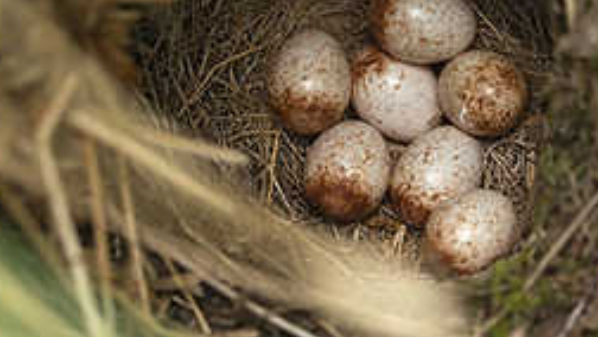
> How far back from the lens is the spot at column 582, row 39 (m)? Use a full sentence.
The spot at column 582, row 39 is at a depth of 0.200 meters.
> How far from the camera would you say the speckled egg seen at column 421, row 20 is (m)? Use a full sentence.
Relative to the camera, the speckled egg seen at column 421, row 20 sits at a depth of 0.239 meters.
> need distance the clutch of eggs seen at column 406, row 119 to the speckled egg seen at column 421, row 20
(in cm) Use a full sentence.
Between the clutch of eggs seen at column 406, row 119 and the speckled egg seen at column 421, row 20, the distance is 1.8 centimeters.
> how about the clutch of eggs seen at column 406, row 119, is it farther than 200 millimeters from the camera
yes
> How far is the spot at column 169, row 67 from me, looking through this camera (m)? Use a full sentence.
The spot at column 169, row 67 appears at a camera distance of 0.228 meters.
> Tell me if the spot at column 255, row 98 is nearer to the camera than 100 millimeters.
no
